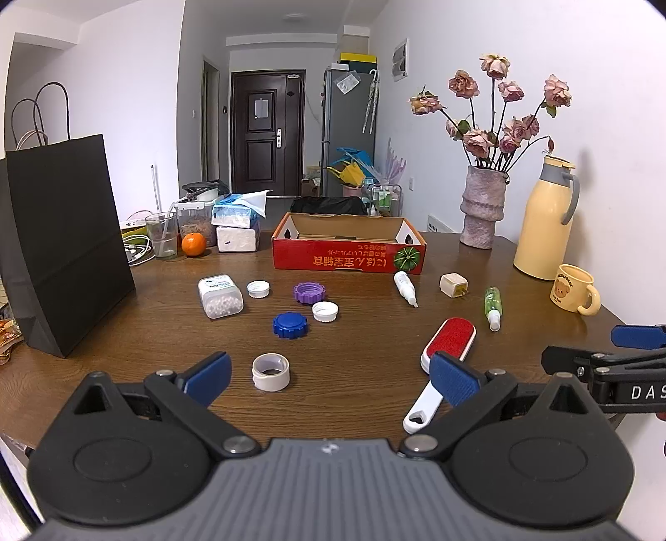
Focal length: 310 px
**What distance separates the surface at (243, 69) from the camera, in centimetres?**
About 395.9 centimetres from the camera.

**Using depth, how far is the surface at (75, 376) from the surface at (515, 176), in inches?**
I'd say 55.1 inches.

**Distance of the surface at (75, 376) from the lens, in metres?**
Depth: 0.323 metres.

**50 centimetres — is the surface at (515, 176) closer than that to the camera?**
Nope.

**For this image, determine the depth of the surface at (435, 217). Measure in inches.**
70.4 inches from the camera.

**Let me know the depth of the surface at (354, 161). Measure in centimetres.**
I'd say 286.8 centimetres.

